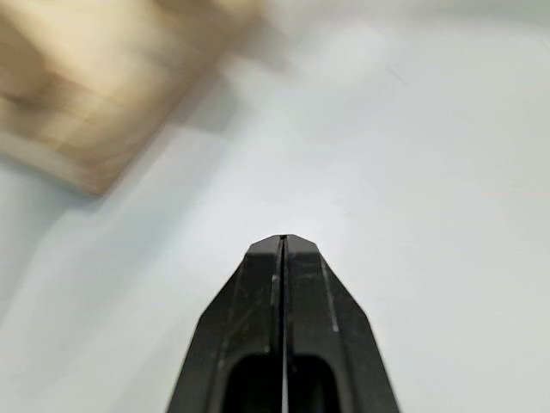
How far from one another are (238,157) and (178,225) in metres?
0.047

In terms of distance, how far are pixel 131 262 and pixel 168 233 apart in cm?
2.0

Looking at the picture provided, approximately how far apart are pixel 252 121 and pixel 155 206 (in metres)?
0.071

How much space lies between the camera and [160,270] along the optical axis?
0.111 metres

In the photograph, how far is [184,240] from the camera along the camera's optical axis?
0.116 meters

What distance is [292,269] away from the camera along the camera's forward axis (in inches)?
2.68

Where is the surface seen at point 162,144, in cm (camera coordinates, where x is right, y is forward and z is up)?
(-6.6, 14.5, 4.5)

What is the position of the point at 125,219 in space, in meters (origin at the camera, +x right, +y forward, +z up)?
(-0.074, 0.125, 0.002)

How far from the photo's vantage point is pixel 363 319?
60 mm

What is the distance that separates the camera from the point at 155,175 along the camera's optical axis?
0.136m

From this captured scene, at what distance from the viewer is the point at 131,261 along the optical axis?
0.114 meters

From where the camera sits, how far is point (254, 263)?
7.2cm

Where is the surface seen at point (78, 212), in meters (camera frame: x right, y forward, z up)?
(-0.100, 0.129, 0.006)

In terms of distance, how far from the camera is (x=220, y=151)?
5.51 inches

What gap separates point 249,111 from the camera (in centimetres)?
15.3
